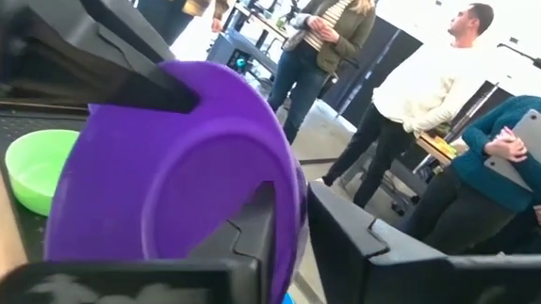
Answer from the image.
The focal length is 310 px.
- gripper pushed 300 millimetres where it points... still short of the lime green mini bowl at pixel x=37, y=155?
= Nope
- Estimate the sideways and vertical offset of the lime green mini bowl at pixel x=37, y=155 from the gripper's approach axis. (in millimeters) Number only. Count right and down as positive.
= [-289, 84]
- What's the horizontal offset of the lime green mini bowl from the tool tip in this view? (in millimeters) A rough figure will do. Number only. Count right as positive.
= -289
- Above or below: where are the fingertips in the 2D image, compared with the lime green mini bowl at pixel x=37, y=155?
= Below
